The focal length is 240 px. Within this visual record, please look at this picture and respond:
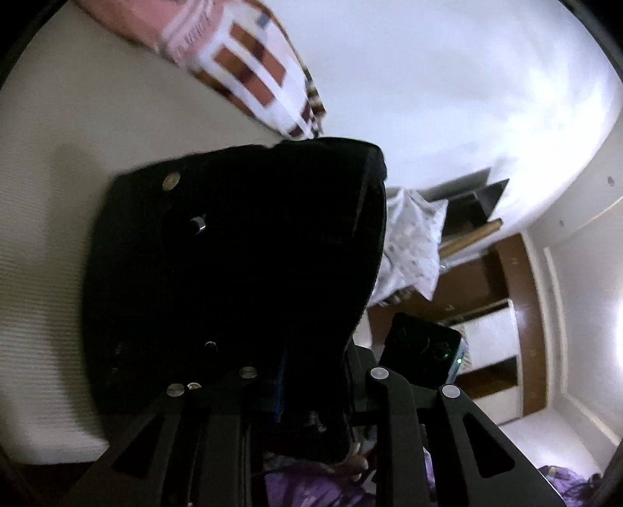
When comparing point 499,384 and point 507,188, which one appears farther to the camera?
point 499,384

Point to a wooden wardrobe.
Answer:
(502, 312)

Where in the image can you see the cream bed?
(43, 218)

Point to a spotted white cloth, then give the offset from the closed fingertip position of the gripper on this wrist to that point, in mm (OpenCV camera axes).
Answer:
(413, 246), offset (527, -128, 1043)

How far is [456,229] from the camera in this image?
80.02 inches

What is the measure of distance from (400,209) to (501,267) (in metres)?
3.296

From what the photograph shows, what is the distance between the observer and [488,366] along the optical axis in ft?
10.759

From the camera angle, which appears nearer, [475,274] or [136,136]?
[136,136]

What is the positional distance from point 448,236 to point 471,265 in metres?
1.876

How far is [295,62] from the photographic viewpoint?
1.371 feet

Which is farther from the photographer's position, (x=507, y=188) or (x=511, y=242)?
(x=511, y=242)

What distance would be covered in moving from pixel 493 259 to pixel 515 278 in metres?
0.548

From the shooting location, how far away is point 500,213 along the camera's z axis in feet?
6.158

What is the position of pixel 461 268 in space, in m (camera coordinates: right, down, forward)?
(2.540, 0.067, 3.520)

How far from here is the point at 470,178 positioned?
47.09 inches

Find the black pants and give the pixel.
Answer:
(234, 265)

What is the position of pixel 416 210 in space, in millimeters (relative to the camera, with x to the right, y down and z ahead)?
(577, -301, 1225)

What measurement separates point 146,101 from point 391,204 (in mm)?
1181

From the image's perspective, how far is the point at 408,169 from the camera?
1054 mm

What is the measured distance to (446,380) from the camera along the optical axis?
171 millimetres

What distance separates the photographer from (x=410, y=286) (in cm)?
121.2
